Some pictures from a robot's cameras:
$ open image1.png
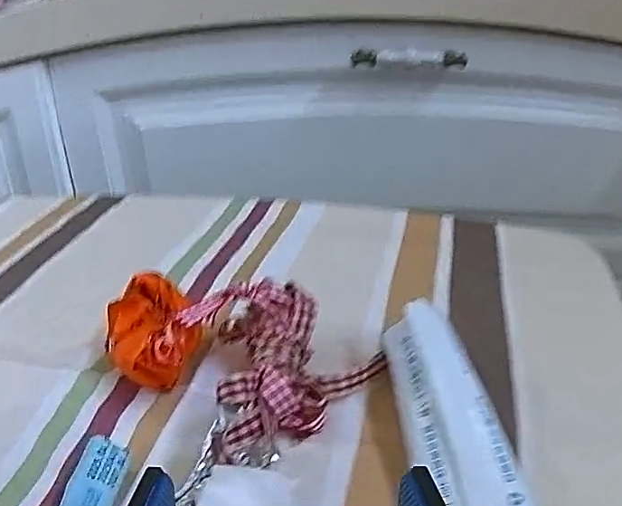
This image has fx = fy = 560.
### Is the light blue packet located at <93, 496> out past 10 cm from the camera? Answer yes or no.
Yes.

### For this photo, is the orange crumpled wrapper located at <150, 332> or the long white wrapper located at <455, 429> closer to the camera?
long white wrapper

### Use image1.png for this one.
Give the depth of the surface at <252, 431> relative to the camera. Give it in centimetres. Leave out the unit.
18.3

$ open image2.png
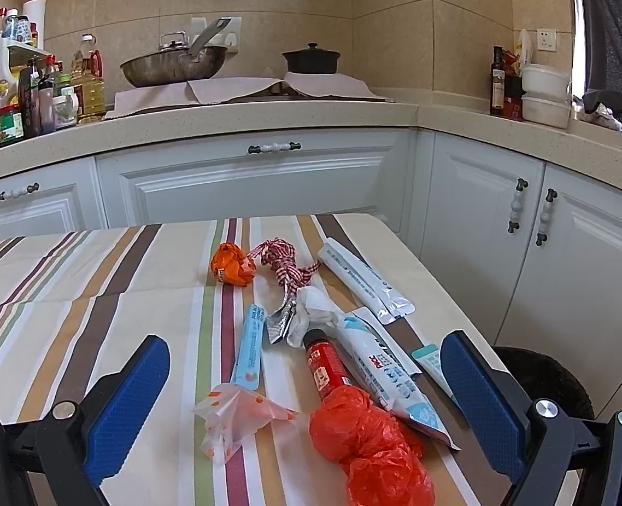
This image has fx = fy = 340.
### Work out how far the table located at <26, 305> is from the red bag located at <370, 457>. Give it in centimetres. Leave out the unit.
40.6

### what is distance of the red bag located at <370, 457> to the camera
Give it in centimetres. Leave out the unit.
14.2

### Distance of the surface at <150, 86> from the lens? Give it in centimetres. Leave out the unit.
73.9

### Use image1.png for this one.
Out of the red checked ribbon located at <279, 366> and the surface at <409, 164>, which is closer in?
red checked ribbon located at <279, 366>

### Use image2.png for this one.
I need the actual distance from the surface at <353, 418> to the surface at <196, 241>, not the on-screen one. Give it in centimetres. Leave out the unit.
36.5

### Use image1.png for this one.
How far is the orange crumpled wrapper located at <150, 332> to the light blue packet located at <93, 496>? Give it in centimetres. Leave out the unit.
7.9

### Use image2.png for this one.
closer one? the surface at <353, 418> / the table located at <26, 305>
surface at <353, 418>

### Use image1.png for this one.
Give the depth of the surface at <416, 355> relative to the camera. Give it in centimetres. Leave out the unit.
20.8

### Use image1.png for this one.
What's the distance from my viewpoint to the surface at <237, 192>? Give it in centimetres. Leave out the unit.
63.2

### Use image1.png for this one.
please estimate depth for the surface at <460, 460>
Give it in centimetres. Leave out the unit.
16.8

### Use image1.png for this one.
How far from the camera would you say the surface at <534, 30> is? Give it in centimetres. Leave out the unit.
53.3

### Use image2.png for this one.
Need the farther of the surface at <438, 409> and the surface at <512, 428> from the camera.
surface at <438, 409>

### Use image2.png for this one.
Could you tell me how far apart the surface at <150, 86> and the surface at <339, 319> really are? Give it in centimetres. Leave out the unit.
81.6

